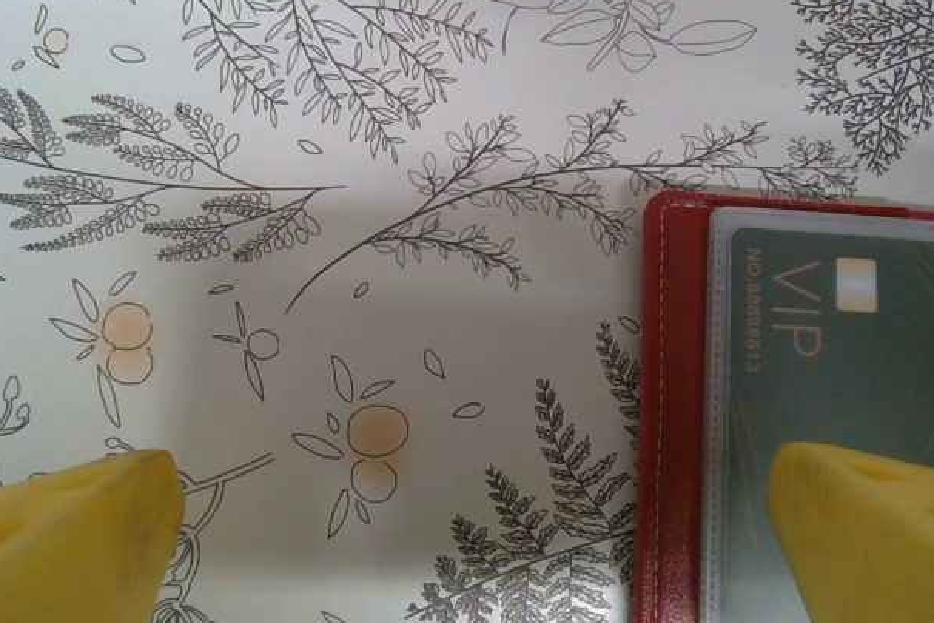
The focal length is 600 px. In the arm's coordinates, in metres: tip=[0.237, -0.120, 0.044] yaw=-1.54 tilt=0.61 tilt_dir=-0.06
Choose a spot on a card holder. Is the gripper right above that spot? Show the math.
Card holder: at (669, 423)
Where the gripper would land: (467, 442)
Error right in the image ≈ 0.040 m
Error up in the image ≈ 0.004 m
Image right, in the arm's axes = (cos(yaw), sin(yaw)) = (cos(-1.54), sin(-1.54)) = (0.031, -1.000)
Image up, in the arm's axes = (-sin(yaw), cos(yaw)) = (1.000, 0.031)
Move = error right × image right + error up × image up = 0.040 × (0.031, -1.000) + 0.004 × (1.000, 0.031) = (0.005, -0.040) m
New position = tip + move = (0.237, -0.120) + (0.005, -0.040) = (0.242, -0.160) m
Length of the move = √(0.005² + (-0.040)²) = 0.040 m
Lined up (within 0.02 m)? 0.040 ≥ 0.02, so no
